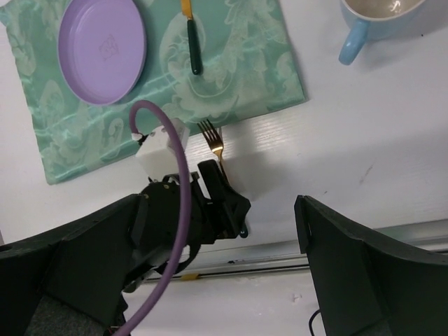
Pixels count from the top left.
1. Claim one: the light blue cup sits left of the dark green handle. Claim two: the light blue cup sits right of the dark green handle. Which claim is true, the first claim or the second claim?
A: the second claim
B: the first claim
A
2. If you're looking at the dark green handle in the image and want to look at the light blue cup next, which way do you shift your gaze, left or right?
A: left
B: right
B
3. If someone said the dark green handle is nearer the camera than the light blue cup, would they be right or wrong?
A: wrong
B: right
A
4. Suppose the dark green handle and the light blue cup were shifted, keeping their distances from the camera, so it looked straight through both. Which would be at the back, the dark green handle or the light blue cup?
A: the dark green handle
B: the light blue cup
A
